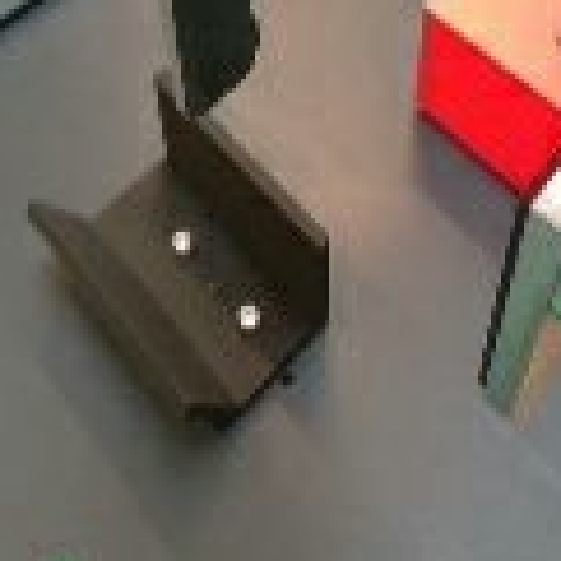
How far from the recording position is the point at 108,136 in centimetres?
42.8

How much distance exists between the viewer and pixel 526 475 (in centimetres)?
31.6

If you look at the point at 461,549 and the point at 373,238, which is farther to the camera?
the point at 373,238

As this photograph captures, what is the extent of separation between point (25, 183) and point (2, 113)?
0.162ft

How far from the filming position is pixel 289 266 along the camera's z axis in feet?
1.14

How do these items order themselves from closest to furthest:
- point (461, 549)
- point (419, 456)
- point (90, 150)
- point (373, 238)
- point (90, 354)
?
point (461, 549) → point (419, 456) → point (90, 354) → point (373, 238) → point (90, 150)

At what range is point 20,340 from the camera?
1.188 feet

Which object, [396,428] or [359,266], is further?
[359,266]

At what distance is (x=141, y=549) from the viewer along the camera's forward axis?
0.31 meters

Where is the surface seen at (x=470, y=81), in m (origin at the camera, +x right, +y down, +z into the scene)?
(0.100, -0.079, 0.385)

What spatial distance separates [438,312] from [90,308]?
175 mm

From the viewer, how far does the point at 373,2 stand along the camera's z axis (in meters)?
0.48

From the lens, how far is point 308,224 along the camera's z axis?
12.81 inches

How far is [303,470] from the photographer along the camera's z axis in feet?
1.06

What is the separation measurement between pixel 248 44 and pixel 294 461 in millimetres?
186

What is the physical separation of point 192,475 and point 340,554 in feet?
0.24

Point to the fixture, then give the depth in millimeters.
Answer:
[201,280], 369 millimeters

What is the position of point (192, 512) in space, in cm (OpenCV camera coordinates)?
(-3.9, 7.7, 31.5)
